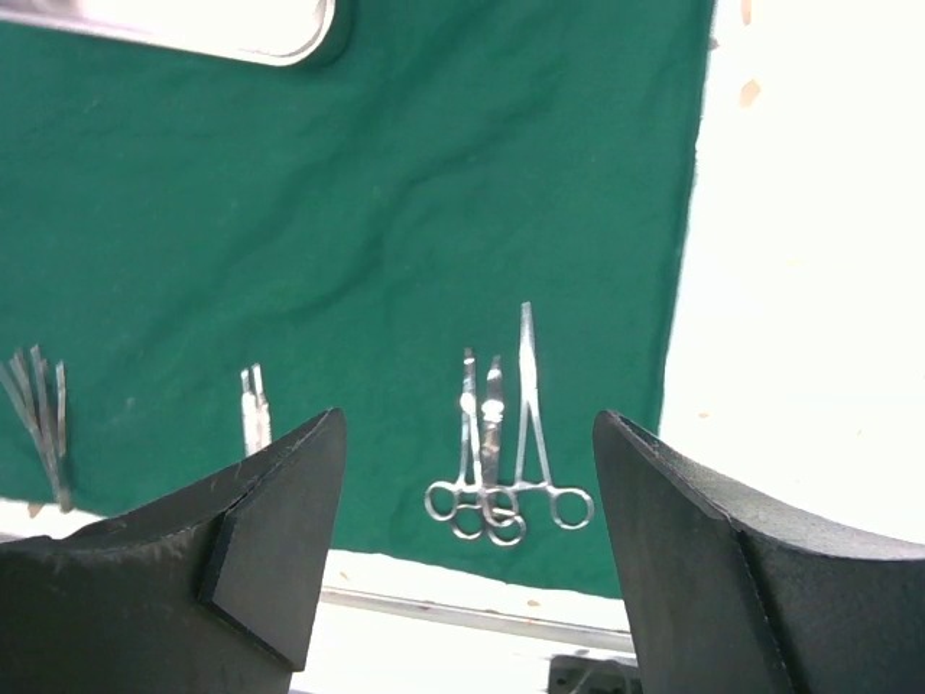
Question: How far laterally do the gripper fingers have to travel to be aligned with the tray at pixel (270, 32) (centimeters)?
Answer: 12.5 cm left

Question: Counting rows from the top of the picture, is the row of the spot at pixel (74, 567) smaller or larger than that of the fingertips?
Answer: Larger

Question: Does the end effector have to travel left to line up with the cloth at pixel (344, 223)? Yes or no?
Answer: Yes

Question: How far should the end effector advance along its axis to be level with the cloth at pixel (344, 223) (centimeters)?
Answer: Roughly 21.8 cm

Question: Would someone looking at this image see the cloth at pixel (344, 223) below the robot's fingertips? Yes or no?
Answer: No

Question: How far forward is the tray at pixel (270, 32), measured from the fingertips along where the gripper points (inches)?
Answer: Roughly 11.6 in

